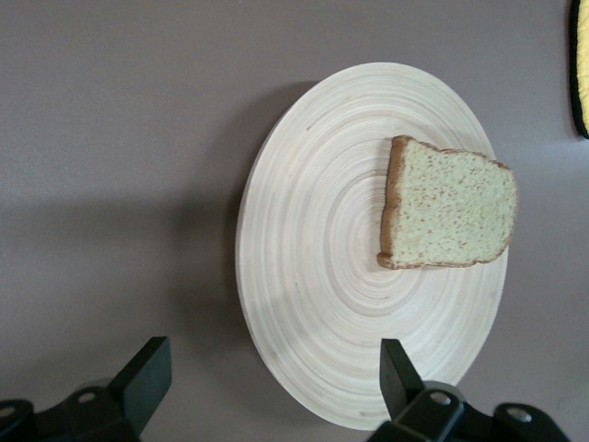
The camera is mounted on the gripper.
How much is the distance from pixel (258, 379) to pixel (574, 259), in cm? Leave out the unit.
Answer:
54.8
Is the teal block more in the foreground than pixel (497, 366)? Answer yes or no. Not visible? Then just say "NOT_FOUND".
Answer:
NOT_FOUND
Does this frame include the plate? Answer yes or no.
Answer:
yes
What's the spatial distance between pixel (552, 58) and pixel (138, 58), in cm? Leave out the unit.
Answer:
55.6
From where this photo was taken, how far away is the bread, in cm? Leave out the unit. Not visible? Then just say "NOT_FOUND".
Answer:
33.0
